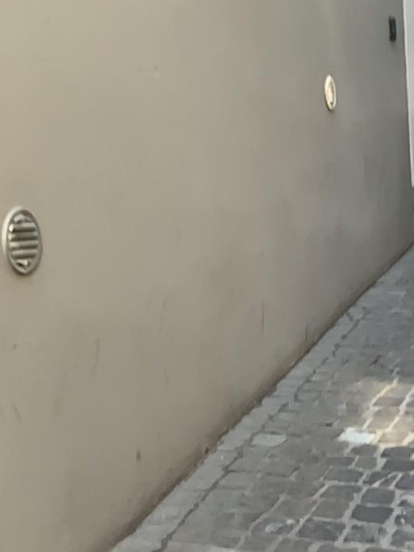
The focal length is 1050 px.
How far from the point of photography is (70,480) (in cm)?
254

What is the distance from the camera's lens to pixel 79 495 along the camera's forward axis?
258 centimetres

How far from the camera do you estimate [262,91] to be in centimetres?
386

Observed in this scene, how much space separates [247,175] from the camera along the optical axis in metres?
3.71

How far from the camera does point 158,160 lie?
9.92 feet

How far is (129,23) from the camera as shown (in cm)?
286

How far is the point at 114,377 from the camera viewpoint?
2.75 m

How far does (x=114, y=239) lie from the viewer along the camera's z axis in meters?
2.77

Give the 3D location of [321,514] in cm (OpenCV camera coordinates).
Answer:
(30, 63, 277)

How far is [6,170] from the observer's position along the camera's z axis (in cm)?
231

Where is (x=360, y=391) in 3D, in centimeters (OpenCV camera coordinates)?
(54, 41, 368)
